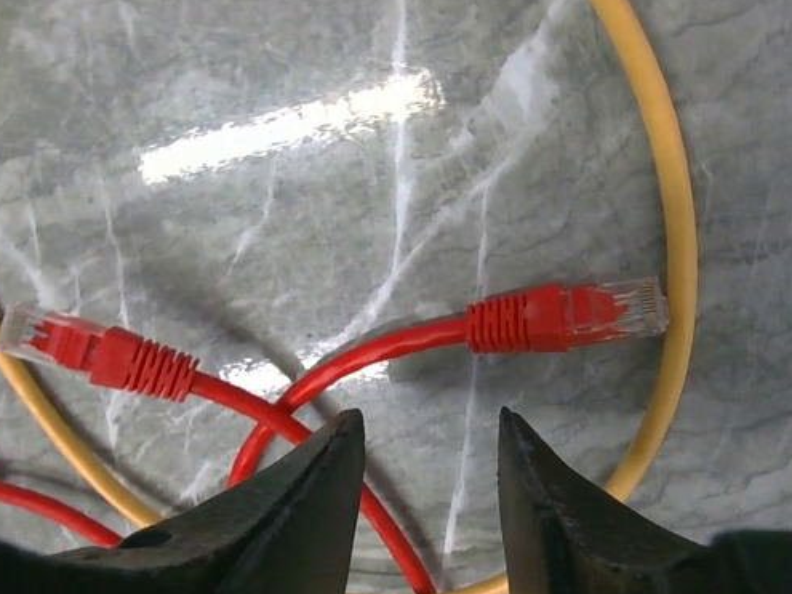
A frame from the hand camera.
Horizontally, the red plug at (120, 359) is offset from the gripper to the left.
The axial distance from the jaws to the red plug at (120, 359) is 1 centimetre.
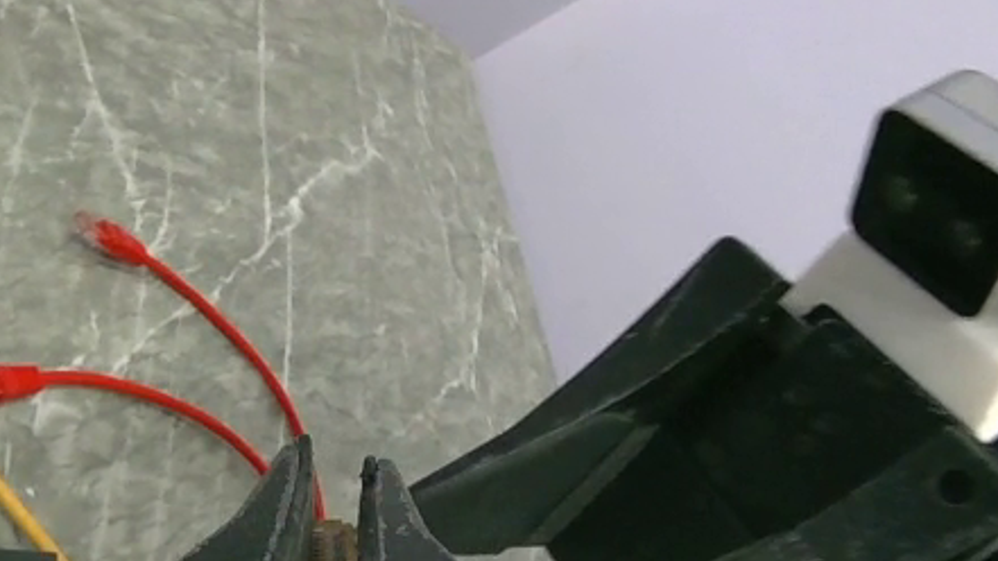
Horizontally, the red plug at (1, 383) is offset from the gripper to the left.
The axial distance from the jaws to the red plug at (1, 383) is 14 centimetres.
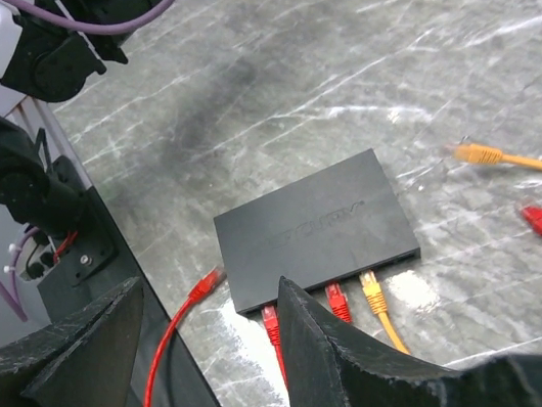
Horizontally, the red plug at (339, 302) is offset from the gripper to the right.
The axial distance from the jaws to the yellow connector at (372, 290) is 9 centimetres.
